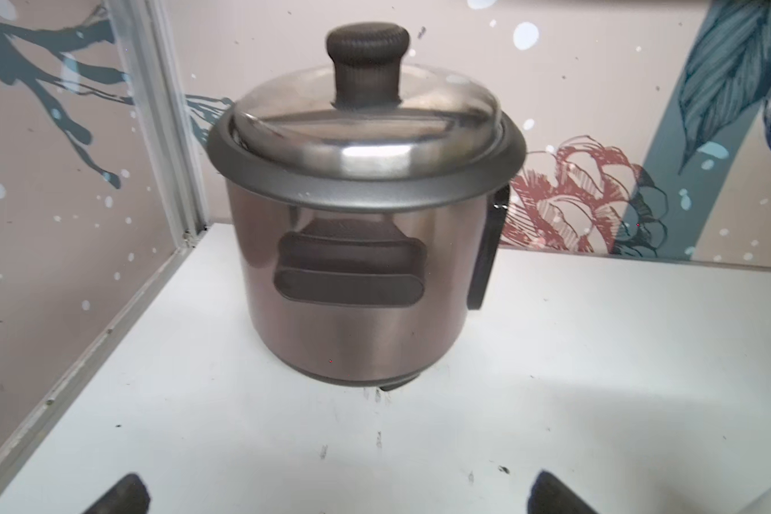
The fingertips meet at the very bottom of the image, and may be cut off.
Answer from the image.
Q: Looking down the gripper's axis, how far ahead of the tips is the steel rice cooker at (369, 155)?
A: around 13.4cm
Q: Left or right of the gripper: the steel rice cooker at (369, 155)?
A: right
